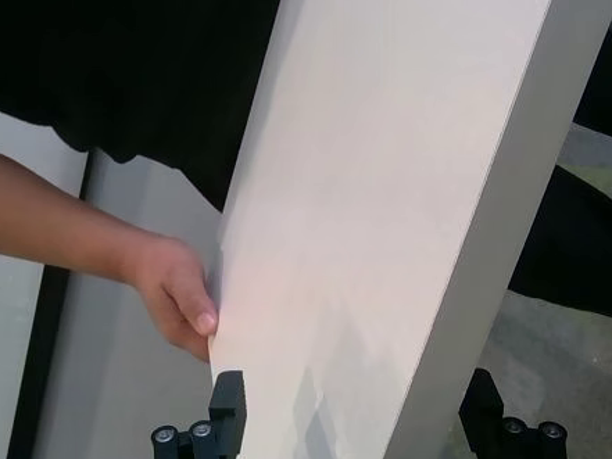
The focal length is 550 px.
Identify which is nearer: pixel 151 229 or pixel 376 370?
pixel 376 370

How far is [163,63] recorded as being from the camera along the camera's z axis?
50.1cm

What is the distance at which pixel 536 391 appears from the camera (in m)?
1.143

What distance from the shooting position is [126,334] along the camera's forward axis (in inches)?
51.16

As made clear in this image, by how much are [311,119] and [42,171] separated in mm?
1063

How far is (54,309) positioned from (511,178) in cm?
129.3

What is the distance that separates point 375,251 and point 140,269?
30.8 cm

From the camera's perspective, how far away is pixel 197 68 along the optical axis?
51.7 cm

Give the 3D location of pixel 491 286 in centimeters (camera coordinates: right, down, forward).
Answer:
(4.0, 1.2, 11.6)

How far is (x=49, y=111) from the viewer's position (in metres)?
0.530

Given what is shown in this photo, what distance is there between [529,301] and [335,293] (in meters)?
1.179

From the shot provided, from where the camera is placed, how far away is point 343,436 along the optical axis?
144mm

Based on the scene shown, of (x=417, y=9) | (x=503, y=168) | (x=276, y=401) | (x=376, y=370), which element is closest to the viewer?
(x=503, y=168)

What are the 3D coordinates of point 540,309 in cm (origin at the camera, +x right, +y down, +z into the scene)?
(52.2, 17.9, 119.1)

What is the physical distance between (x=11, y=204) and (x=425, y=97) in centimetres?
39.4

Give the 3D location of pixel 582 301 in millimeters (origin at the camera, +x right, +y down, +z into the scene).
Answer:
(366, 95, 706)

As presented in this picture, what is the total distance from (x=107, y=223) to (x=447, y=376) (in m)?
0.380

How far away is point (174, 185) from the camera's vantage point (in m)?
1.254

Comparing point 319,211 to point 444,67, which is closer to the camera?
point 444,67

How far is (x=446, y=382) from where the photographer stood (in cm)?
12.0

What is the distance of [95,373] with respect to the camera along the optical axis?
4.257 ft

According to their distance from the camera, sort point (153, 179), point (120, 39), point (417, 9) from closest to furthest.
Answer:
point (417, 9), point (120, 39), point (153, 179)

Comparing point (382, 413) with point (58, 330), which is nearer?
point (382, 413)
